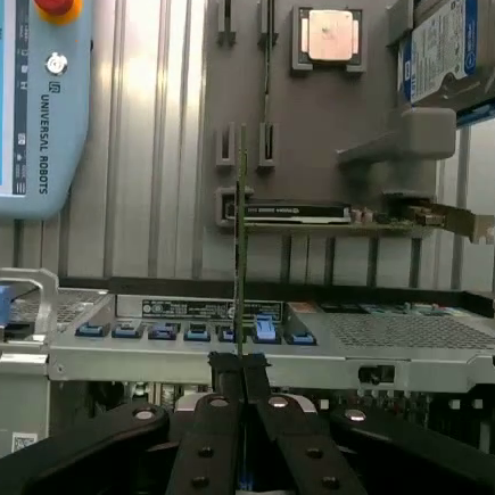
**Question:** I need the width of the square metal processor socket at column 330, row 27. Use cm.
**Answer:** roughly 4.0 cm

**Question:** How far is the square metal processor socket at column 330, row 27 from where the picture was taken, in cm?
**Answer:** Around 38.0 cm.

